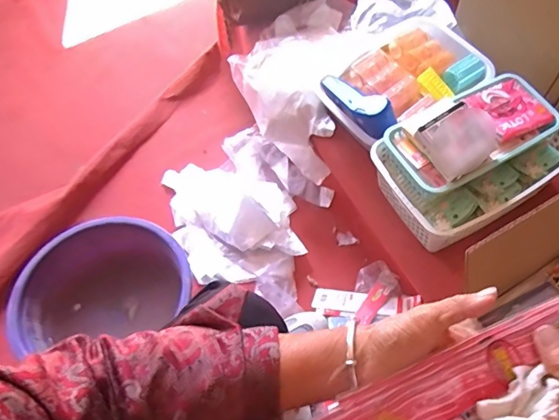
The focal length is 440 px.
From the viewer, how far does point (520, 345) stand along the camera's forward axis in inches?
11.27

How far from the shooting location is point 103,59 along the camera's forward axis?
52.58 inches

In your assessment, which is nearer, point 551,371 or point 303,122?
point 551,371

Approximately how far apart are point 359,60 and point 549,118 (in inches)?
13.78

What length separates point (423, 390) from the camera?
29.9cm

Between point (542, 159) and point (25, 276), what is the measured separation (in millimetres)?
904

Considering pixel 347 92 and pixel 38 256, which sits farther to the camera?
pixel 38 256

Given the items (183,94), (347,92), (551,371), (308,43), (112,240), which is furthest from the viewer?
(183,94)

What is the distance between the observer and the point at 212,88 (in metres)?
1.189

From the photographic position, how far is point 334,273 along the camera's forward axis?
865 millimetres

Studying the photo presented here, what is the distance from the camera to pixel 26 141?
125.0cm

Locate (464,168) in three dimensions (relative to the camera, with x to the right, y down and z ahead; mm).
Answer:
(261, -58, 592)

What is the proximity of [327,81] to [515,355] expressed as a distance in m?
0.608

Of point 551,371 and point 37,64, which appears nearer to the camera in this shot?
point 551,371

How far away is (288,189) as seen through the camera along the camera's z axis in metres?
0.980

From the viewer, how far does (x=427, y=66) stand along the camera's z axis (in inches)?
31.42

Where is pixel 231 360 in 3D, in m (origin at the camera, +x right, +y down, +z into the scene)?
(-0.032, 0.110, 0.324)

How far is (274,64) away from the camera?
944mm

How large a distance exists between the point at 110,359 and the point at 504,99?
632 mm

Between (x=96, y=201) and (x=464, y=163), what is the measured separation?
0.784 metres

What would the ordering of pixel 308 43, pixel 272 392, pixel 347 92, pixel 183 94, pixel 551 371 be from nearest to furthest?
pixel 551 371 < pixel 272 392 < pixel 347 92 < pixel 308 43 < pixel 183 94

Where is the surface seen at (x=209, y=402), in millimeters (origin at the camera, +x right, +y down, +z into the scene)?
(-48, 138, 319)

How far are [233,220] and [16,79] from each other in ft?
2.453
